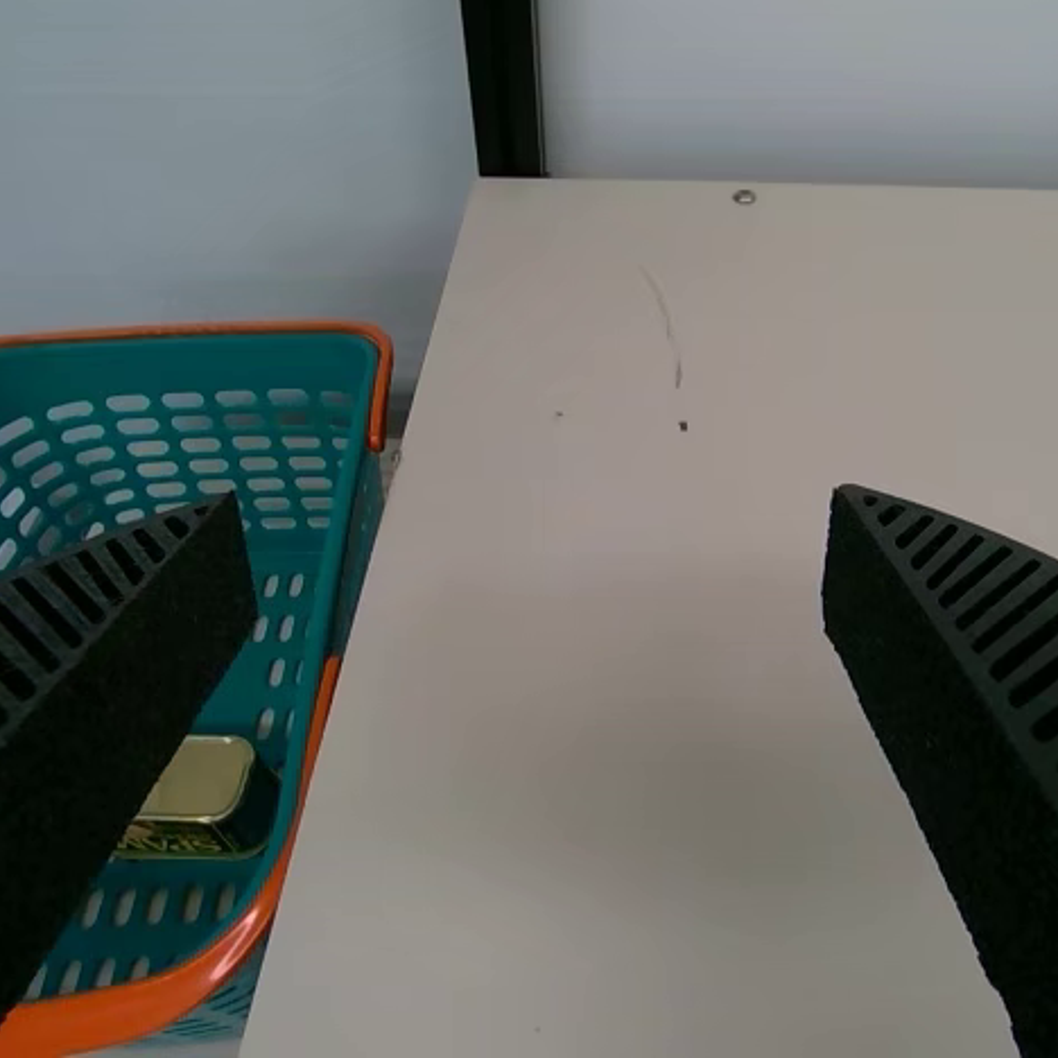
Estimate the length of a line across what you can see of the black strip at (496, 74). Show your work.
Real size ~ 3.9 cm
Endpoints: (469, 76), (536, 72)
Size in pixels = sqrt((536 - 469)**2 + (76 - 72)**2) = 67 px
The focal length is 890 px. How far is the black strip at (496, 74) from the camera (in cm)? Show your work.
Distance from the camera = focal length * real size / size in pixels = 890 * 3.9 / 67 = 51.8 cm
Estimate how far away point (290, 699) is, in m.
0.562
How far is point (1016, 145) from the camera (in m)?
0.578
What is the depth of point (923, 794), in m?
0.100
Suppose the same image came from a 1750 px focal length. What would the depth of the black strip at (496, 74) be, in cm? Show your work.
Distance from the camera = focal length * real size / size in pixels = 1750 * 3.9 / 67 = 101.9 cm
